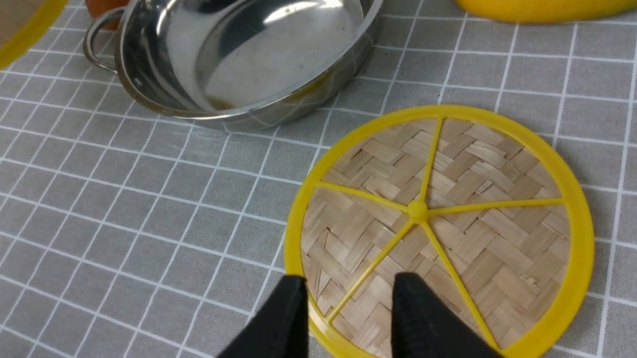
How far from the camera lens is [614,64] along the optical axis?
39.0 centimetres

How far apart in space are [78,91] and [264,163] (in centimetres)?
31.1

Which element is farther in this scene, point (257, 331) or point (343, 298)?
point (343, 298)

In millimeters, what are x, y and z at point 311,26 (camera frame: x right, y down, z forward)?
(-8, -165, 529)

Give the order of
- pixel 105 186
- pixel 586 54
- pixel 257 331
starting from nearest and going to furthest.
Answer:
pixel 257 331 < pixel 586 54 < pixel 105 186

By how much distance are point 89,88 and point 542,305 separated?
1.842ft

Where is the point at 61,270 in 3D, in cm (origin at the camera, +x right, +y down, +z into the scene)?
(-25.0, 9.0, 48.2)

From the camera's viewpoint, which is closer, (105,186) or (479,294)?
(479,294)

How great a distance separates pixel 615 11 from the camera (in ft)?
1.331

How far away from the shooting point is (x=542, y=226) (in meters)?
0.329

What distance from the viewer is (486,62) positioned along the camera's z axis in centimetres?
43.3

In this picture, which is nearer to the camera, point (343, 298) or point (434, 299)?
point (434, 299)

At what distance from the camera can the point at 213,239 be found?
44.0cm

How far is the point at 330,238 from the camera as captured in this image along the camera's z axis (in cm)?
37.5

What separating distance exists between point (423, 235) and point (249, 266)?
6.10 inches

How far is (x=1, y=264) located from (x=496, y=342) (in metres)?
0.488

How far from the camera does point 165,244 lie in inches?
17.92

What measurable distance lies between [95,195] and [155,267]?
127mm

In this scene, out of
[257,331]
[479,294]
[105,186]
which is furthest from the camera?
[105,186]

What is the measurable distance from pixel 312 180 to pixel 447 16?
21.4 centimetres

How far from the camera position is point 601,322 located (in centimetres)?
30.5

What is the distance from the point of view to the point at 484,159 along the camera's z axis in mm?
361

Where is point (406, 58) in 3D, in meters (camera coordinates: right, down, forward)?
(0.085, -0.116, 0.466)
